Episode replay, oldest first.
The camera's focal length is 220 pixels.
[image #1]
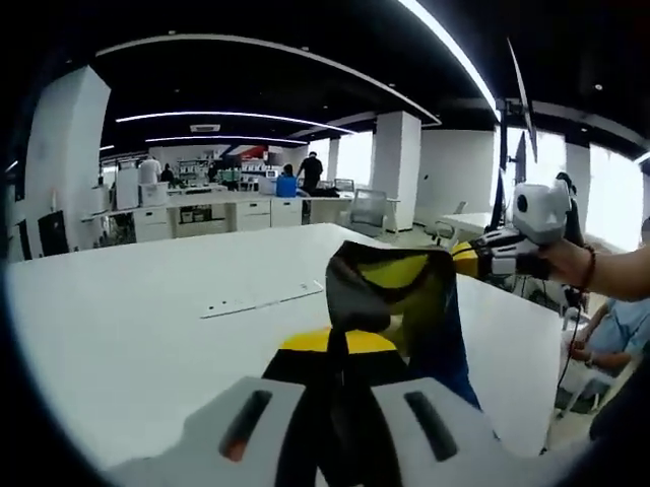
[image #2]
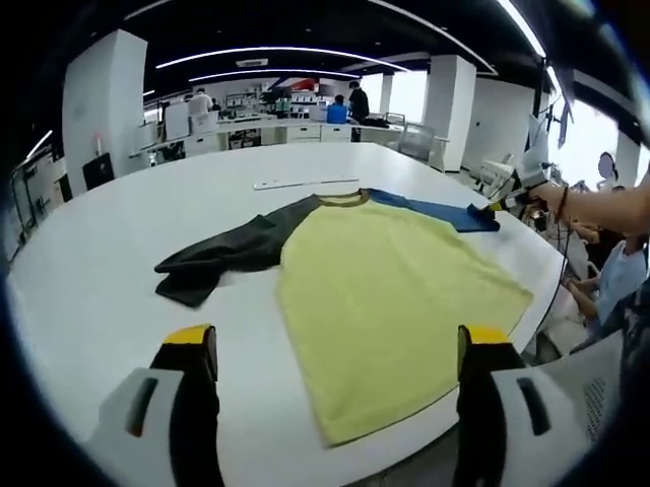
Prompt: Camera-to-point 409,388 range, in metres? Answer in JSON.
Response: {"result_m": 0.16}

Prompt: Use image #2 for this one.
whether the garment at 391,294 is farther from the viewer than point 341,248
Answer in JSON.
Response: {"result": false}

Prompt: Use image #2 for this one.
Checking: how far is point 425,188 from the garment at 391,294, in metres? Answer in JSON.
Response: {"result_m": 0.47}

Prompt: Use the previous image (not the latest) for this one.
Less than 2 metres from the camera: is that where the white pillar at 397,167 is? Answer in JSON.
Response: {"result": false}

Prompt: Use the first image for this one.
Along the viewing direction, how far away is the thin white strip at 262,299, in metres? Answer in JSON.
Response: {"result_m": 0.45}

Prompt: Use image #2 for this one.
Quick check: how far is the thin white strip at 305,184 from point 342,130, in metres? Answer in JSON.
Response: {"result_m": 2.16}

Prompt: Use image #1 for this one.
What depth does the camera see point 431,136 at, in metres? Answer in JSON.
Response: {"result_m": 4.57}

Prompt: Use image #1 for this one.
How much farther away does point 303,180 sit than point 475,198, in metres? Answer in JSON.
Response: {"result_m": 0.92}

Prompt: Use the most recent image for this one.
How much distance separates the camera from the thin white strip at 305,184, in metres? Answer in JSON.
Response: {"result_m": 0.56}

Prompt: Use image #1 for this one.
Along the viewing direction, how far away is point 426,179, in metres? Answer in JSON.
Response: {"result_m": 4.85}

